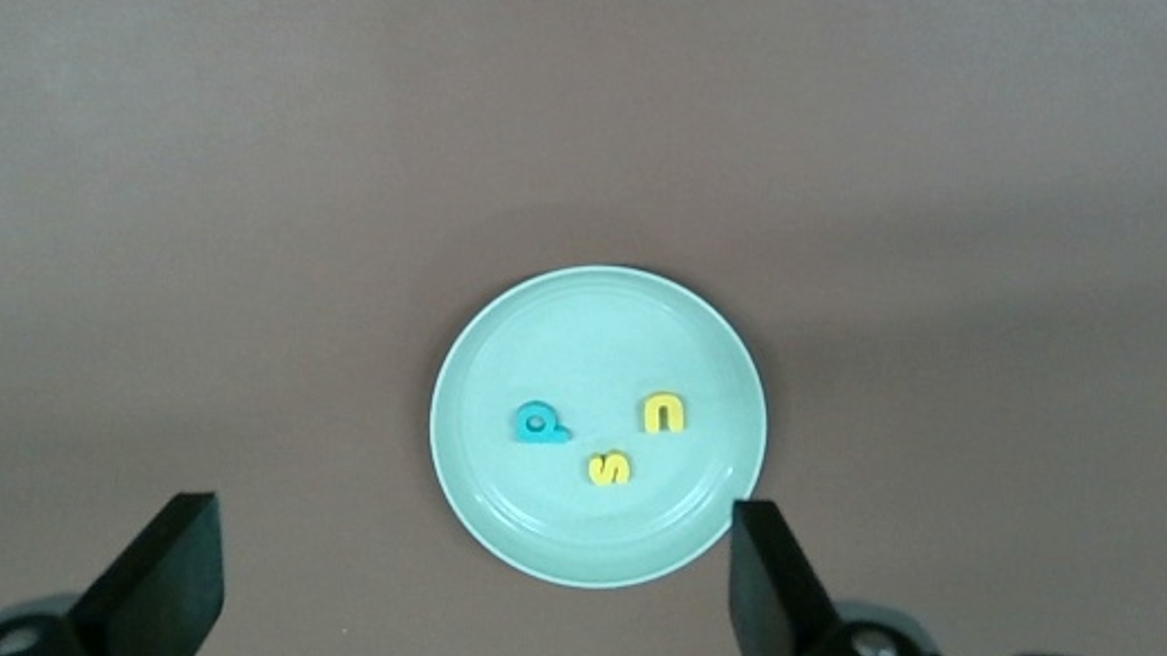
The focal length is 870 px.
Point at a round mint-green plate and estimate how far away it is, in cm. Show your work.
Location: (547, 379)
Opposite edges: (431, 427), (764, 427)
Apparent span = 764 − 431 = 333 px
Actual span ≈ 19.8 cm
Distance = focal length × actual span / apparent span = 870 × 19.8 / 333 = 51.7 cm
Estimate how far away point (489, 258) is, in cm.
52.5
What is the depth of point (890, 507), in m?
0.535
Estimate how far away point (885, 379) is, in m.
0.528
